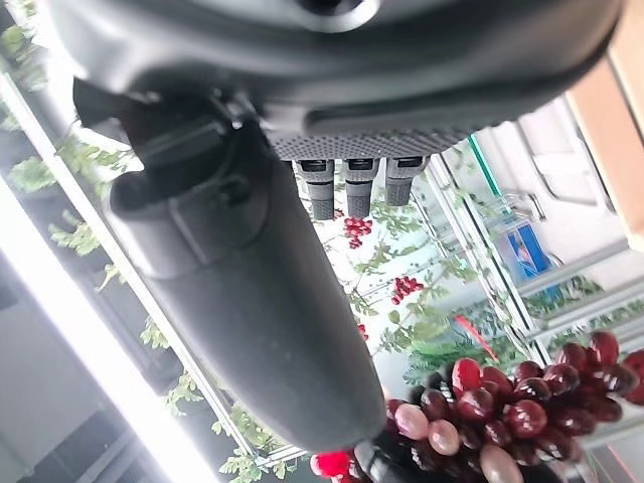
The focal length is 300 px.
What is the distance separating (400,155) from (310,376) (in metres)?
0.069

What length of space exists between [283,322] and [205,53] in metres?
0.048

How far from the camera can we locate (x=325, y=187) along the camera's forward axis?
0.158 metres

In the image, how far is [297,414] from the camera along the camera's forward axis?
7.4cm

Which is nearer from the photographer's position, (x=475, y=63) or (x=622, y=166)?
(x=475, y=63)

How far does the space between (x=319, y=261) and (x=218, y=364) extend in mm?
31

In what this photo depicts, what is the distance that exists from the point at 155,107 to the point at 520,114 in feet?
0.202

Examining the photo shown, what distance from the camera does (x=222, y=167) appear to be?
51 mm

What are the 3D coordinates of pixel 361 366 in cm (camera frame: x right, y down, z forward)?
(1.1, 3.1, 8.1)

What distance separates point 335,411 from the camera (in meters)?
0.077

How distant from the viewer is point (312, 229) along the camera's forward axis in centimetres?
6.9

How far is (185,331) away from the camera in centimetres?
6.4

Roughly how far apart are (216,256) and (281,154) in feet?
0.155

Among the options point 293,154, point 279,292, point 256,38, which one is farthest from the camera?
point 293,154

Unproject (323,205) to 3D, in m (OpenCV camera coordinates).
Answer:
(0.002, -0.026, 0.172)

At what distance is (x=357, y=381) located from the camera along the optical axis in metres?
0.080

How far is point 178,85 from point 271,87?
0.047 feet

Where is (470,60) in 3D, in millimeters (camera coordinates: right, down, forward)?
(21, -27, 42)

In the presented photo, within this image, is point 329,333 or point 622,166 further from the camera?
point 622,166

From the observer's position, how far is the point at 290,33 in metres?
0.040

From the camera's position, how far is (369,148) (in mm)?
87

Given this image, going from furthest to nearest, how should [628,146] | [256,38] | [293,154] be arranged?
1. [628,146]
2. [293,154]
3. [256,38]

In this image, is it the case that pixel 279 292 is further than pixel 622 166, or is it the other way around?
pixel 622 166
